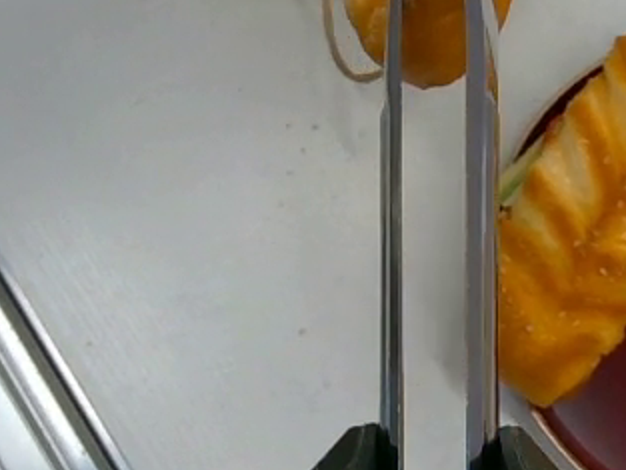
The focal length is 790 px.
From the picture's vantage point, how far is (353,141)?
0.47 meters

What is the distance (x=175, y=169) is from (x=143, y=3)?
11.1 cm

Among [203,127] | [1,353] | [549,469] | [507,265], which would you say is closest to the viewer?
[549,469]

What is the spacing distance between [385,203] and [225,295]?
0.340ft

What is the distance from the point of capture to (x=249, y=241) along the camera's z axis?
460 mm

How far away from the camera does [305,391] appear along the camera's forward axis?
429 mm

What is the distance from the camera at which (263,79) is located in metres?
0.49

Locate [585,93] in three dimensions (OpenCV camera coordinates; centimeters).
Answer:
(12.7, -6.7, 36.2)

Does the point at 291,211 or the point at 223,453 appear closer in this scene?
the point at 223,453

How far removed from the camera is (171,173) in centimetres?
47.7

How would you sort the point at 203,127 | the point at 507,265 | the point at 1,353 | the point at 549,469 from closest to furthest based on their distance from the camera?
the point at 549,469 < the point at 507,265 < the point at 1,353 < the point at 203,127

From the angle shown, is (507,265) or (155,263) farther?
(155,263)

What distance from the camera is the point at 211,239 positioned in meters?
0.46

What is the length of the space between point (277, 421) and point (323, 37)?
0.763 feet

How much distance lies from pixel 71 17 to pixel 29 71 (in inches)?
1.65

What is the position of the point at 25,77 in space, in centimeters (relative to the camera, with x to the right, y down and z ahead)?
(-16.6, -9.1, 50.5)

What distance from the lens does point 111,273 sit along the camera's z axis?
18.15 inches

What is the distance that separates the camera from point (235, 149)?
47.9cm

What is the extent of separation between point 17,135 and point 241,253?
0.488 feet

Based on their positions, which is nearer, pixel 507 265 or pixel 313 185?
pixel 507 265

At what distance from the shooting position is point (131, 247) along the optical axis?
18.31 inches

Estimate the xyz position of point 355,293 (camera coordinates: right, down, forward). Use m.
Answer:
(0.024, 0.033, 0.445)

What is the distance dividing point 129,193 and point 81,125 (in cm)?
5.2
